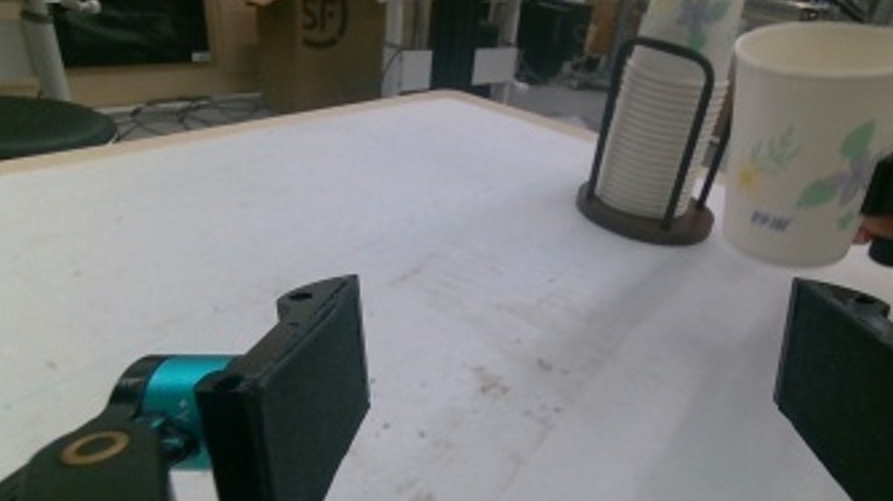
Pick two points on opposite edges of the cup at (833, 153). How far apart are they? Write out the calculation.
Actual size ≈ 9.1 cm
Endpoints: (825, 262), (843, 26)
Size in the image = √((843 − 825)² + (262 − 26)²) = 237 px
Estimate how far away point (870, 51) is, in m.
0.22
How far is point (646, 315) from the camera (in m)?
0.33
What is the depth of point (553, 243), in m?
0.39
